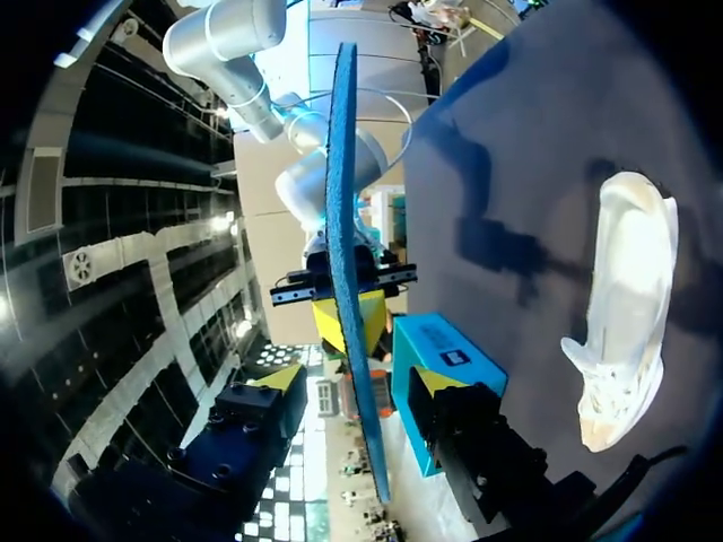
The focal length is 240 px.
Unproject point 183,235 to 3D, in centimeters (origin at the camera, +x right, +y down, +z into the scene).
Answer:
(-429.4, -101.3, 462.5)

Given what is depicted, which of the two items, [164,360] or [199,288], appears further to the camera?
[199,288]

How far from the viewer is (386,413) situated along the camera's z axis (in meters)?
3.209

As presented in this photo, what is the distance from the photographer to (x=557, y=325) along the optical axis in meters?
0.255

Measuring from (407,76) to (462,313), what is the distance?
2.379 meters

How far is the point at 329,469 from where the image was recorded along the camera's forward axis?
5291 millimetres

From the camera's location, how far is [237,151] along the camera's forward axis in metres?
1.696

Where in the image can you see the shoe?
(621, 306)

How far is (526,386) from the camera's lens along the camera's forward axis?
0.309 m

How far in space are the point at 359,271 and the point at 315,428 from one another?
7558 millimetres

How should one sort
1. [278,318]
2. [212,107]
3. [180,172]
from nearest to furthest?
[278,318], [180,172], [212,107]

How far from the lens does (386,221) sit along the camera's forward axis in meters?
1.647

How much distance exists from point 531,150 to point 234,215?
7.655 meters

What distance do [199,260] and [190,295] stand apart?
1018 mm

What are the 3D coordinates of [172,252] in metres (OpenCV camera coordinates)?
(-4.308, -0.565, 4.247)

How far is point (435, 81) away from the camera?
1676 millimetres

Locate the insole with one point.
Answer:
[351, 283]

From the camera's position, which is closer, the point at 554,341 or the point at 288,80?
the point at 554,341

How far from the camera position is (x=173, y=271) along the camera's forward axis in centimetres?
430.9
